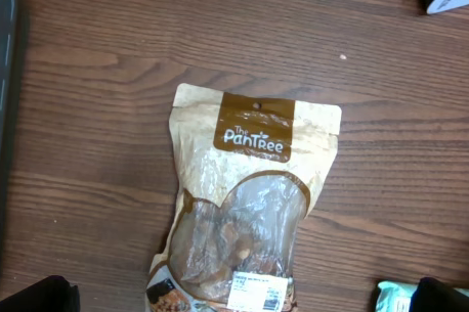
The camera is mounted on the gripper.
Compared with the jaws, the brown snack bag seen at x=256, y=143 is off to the right.
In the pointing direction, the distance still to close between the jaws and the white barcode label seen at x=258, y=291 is 5.9 inches.
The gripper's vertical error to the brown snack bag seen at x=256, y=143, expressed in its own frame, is 1.2 inches down.
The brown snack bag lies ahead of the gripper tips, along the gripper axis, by 8.3 inches.
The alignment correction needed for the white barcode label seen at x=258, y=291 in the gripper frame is 0.8 inches right and 5.8 inches down.
